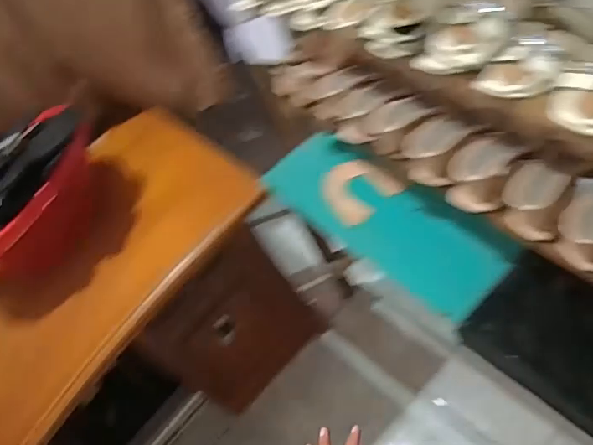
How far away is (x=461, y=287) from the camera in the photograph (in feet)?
2.917

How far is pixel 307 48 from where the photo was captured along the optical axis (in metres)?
1.052

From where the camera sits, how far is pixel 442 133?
2.537 ft

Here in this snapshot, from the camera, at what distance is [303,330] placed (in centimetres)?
158.4

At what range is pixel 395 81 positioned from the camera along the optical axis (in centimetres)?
82.7

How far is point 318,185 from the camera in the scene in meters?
1.219

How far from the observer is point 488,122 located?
0.732 metres

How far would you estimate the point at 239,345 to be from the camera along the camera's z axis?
1385 mm

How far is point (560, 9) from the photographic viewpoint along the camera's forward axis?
565 mm
